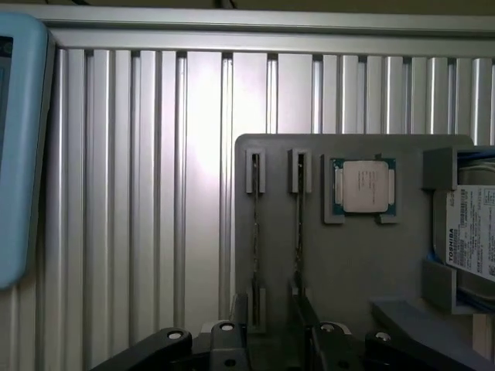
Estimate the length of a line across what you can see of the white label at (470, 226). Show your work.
Physical size ≈ 6.1 cm
Edge pixels: (470, 185), (470, 271)
Size in pixels = 271 − 185 = 86 px
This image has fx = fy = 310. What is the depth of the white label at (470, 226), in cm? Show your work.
Distance = focal length × physical size / size in pixels = 310 × 6.1 / 86 = 22.0 cm
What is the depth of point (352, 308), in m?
0.261
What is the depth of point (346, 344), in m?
0.097
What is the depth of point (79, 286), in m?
0.263
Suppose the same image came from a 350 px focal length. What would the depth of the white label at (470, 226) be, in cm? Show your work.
Distance = focal length × physical size / size in pixels = 350 × 6.1 / 86 = 24.8 cm
